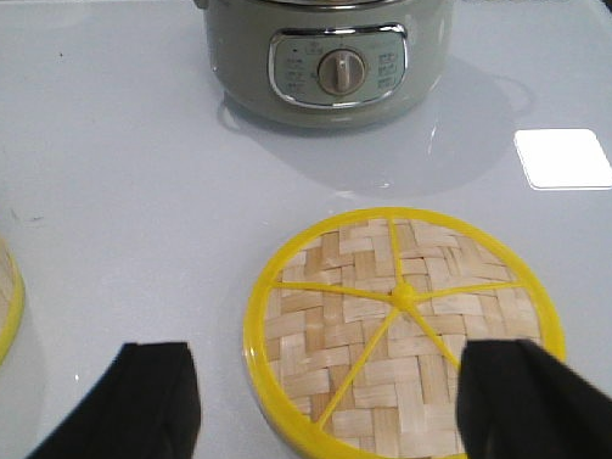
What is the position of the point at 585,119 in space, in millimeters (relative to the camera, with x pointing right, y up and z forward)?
(279, 109, 598)

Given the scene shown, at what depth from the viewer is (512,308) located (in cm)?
41.8

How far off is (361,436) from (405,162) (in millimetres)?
280

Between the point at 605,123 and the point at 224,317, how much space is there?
423 millimetres

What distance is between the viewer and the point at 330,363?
15.24 inches

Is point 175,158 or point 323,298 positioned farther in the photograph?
point 175,158

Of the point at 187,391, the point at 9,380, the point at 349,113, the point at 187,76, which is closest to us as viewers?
the point at 187,391

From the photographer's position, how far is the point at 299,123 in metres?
0.562

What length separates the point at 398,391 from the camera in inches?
14.64

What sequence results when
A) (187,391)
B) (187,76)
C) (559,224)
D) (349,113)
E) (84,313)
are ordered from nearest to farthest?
(187,391), (84,313), (559,224), (349,113), (187,76)

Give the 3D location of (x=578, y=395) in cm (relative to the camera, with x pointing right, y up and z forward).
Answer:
(3.9, -2.3, 8.5)

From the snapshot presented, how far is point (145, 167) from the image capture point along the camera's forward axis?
560 millimetres

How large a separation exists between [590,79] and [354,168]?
0.295 metres

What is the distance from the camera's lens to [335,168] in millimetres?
557

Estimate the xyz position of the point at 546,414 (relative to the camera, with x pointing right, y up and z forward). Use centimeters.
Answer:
(3.5, -2.7, 8.7)

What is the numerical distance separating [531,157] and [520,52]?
7.17 inches

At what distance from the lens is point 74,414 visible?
8.7cm

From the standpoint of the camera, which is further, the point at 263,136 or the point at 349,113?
the point at 263,136

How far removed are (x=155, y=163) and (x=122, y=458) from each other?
50.8 centimetres

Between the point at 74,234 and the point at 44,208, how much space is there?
4.6cm

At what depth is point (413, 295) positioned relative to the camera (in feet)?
1.339

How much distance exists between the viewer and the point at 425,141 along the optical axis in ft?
1.904

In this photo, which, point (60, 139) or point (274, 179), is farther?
point (60, 139)
